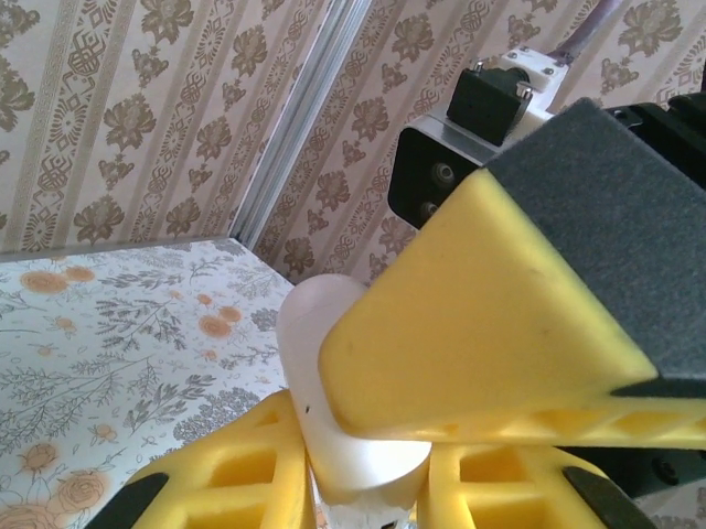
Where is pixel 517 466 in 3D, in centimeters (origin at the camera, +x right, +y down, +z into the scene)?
(2.4, 3.0, 6.4)

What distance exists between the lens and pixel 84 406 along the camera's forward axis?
350 millimetres

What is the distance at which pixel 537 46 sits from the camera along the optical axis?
0.590m

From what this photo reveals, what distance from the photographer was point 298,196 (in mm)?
779

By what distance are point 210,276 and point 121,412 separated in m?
0.278

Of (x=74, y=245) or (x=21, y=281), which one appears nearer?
(x=21, y=281)

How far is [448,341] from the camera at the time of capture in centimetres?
5.4

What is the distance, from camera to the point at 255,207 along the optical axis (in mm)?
795

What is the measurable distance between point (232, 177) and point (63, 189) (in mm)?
277

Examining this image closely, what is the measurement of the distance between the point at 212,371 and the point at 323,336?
1.379ft

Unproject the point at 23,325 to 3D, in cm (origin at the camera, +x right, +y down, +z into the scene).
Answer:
(-30.3, 5.5, 38.7)

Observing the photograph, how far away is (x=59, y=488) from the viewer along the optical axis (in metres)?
0.290

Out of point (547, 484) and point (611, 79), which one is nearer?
point (547, 484)

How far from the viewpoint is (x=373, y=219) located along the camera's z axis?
722 millimetres

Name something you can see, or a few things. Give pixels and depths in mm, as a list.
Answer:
- case (312,331): 77 mm

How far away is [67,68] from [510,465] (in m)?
0.524

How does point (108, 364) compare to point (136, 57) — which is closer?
point (108, 364)

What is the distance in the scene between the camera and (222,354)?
1.601ft
